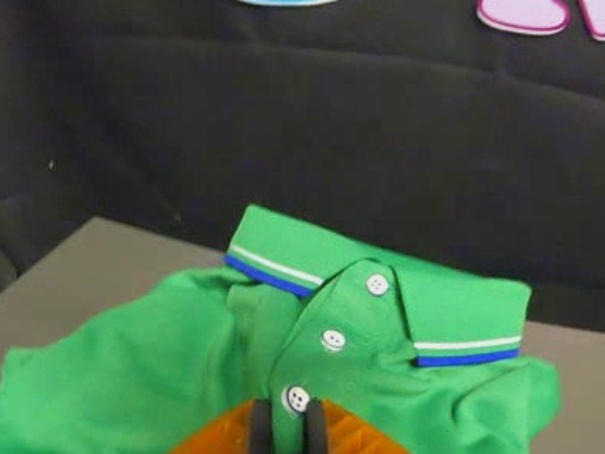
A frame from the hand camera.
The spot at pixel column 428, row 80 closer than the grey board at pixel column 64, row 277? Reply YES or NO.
NO
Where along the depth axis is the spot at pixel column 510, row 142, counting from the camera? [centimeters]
Estimated at 66.0 centimeters.
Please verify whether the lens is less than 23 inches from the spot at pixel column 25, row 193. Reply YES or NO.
NO
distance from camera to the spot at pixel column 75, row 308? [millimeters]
Roughly 294 millimeters from the viewpoint.
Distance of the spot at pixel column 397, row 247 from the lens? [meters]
The spot at pixel column 397, row 247 sits about 0.809 meters away.
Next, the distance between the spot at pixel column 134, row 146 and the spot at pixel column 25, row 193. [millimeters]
Close to 312 millimeters.
